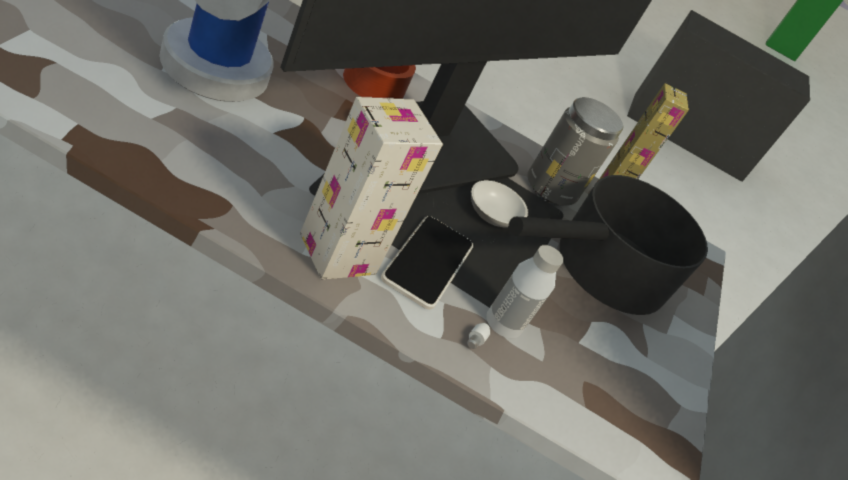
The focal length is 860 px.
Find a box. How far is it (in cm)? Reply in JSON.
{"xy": [369, 186], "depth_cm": 85.7}
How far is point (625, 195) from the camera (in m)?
1.190
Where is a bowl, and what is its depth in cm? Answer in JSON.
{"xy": [497, 203], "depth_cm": 116.4}
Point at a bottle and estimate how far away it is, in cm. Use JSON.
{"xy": [524, 293], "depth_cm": 94.5}
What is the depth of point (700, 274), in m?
1.246
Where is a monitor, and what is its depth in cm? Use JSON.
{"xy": [461, 53], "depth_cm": 108.4}
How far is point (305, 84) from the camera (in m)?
1.199
